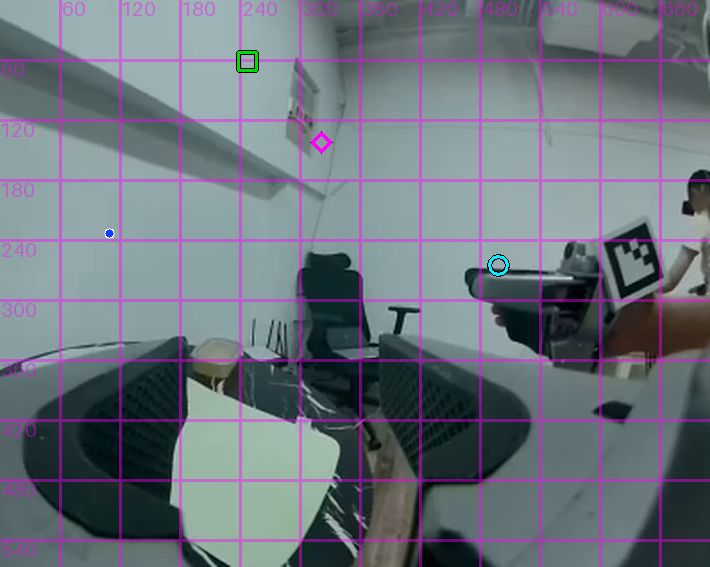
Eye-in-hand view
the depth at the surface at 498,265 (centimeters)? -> 202.0 cm.
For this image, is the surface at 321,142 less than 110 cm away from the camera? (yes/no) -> No.
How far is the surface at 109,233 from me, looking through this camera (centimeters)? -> 58.7 cm.
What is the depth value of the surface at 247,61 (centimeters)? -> 83.0 cm.
